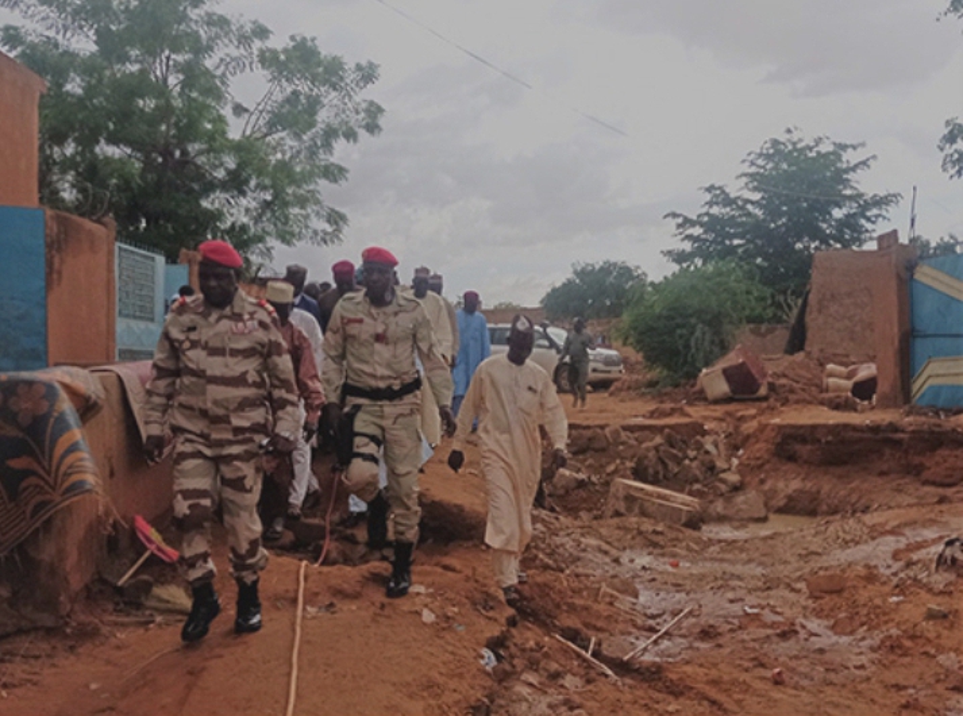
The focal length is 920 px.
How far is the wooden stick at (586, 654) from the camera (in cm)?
535.9
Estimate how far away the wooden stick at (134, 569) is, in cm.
511.7
